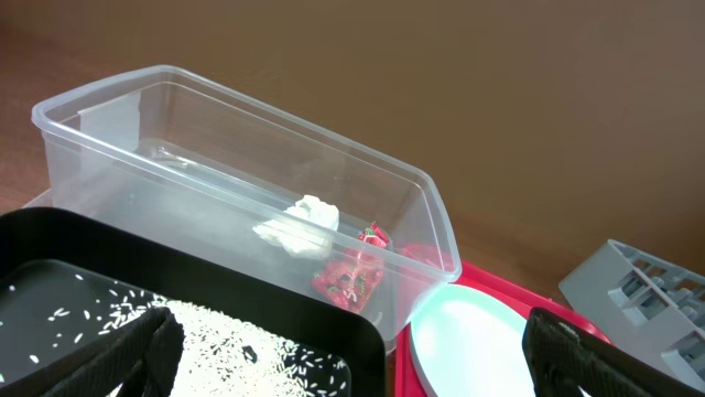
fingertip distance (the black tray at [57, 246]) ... 265 mm
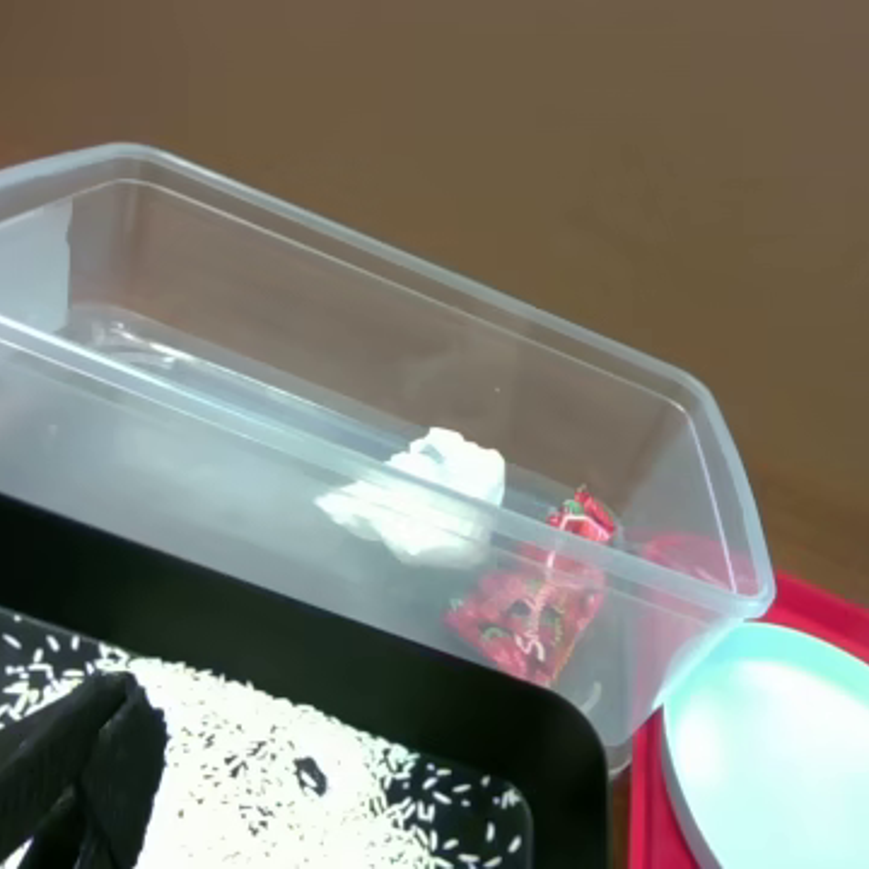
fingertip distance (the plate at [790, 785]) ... 296 mm
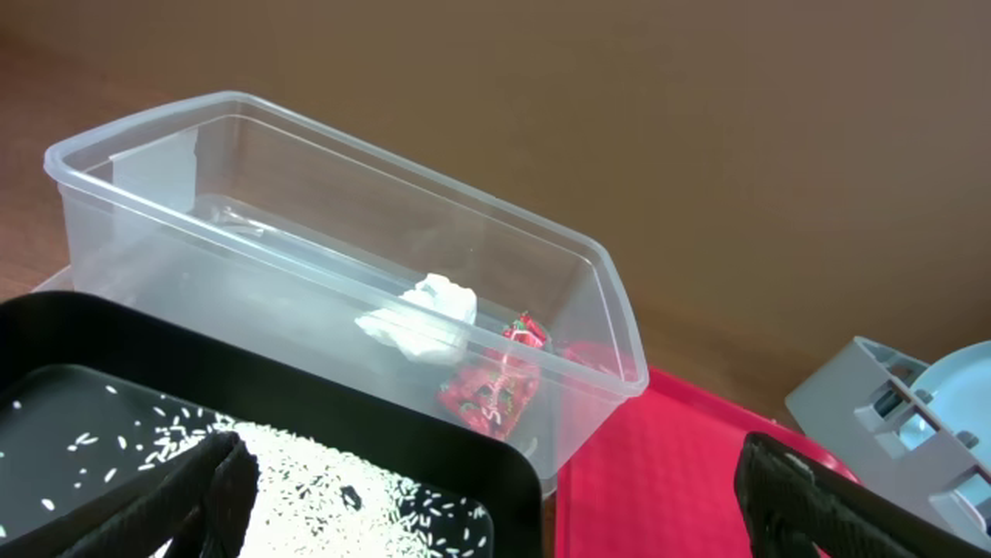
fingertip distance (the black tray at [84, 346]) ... 264 mm
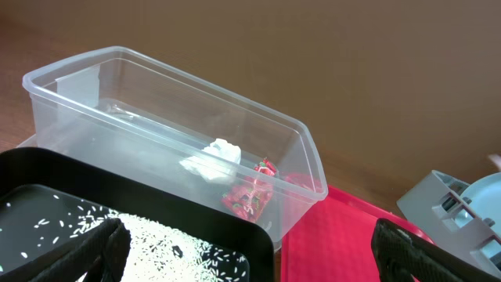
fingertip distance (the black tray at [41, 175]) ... 265 mm
